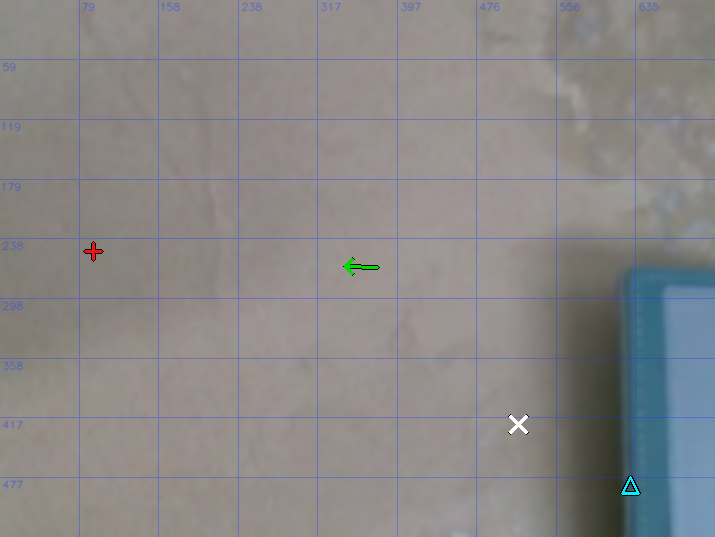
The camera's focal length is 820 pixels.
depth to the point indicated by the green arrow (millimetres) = 214
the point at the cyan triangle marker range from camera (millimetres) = 214
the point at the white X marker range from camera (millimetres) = 226
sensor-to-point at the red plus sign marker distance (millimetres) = 189
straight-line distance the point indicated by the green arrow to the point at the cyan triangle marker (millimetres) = 91
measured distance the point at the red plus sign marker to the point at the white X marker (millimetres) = 121
